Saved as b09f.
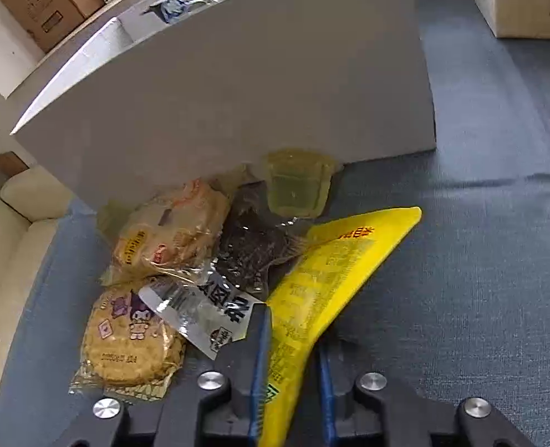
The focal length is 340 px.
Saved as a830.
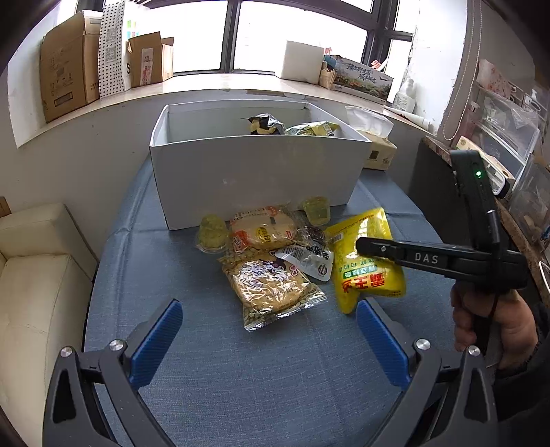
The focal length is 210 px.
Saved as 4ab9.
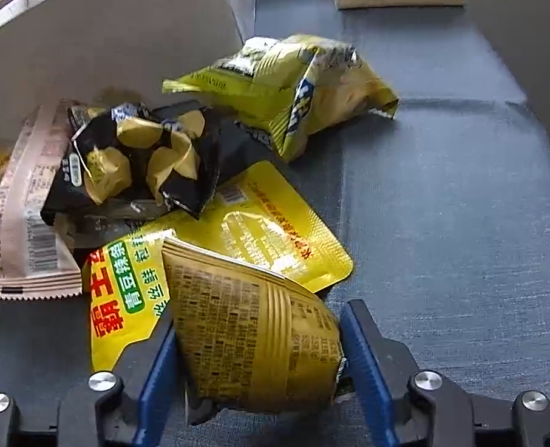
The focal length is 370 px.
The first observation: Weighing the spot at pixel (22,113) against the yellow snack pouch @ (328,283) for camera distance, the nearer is the yellow snack pouch @ (328,283).
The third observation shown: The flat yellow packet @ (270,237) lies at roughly 16.5 centimetres from the camera.
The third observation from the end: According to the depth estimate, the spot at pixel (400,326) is 13.9 centimetres from the camera.
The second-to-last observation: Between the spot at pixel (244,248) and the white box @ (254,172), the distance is 8.8 centimetres.
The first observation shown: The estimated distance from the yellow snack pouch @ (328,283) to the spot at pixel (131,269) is 12.7 centimetres.
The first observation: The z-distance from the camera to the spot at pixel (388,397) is 7.0 centimetres.
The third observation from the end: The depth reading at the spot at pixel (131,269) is 18.3 centimetres.
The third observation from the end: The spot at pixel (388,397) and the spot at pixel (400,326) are 7.5 centimetres apart.
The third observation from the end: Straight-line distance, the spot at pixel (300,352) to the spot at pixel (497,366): 8.8 centimetres.
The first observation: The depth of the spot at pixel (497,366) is 11.0 centimetres.
